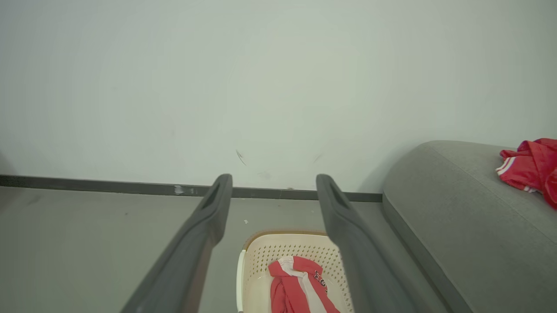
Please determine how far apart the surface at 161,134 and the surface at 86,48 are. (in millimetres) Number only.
263
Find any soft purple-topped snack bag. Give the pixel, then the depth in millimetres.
no soft purple-topped snack bag visible
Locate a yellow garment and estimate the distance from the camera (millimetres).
no yellow garment in this image
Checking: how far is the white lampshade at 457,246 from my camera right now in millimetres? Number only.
not in view
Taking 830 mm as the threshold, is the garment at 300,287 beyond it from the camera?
no
